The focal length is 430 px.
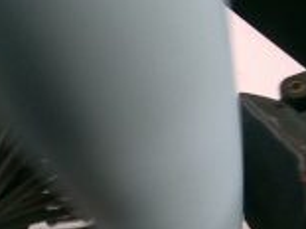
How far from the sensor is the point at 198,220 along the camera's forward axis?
0.281ft

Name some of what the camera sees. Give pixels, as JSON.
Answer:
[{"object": "bristles", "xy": [18, 214]}]

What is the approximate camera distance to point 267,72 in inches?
16.82

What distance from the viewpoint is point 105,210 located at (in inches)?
2.89

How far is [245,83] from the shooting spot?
39.4cm

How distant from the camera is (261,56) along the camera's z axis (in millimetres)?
446

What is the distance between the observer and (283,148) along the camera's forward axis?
0.302ft

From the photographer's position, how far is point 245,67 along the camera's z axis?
414 millimetres

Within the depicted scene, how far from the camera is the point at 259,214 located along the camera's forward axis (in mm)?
101
